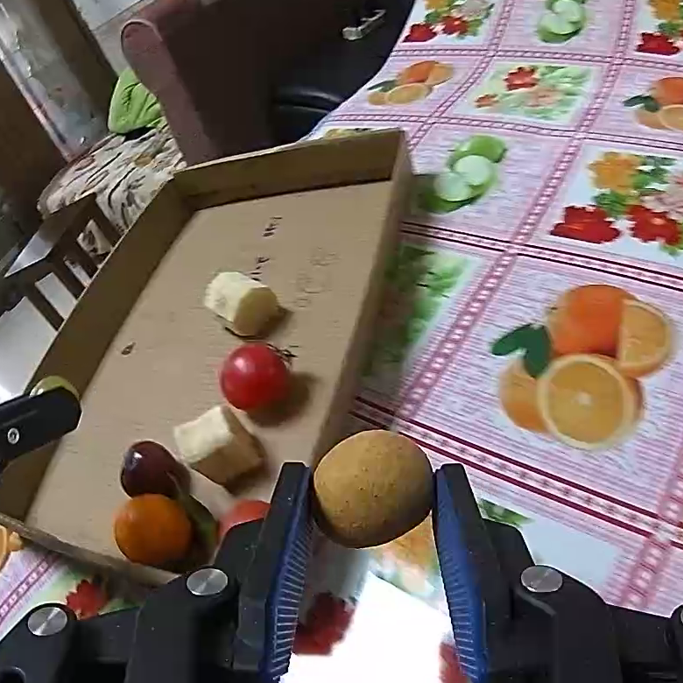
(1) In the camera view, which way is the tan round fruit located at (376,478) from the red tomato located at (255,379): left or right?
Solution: right
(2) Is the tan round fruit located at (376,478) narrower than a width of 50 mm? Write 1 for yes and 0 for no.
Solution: 1
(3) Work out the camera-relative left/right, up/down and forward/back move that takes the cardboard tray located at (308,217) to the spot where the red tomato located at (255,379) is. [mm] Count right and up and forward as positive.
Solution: -11, -103, -122
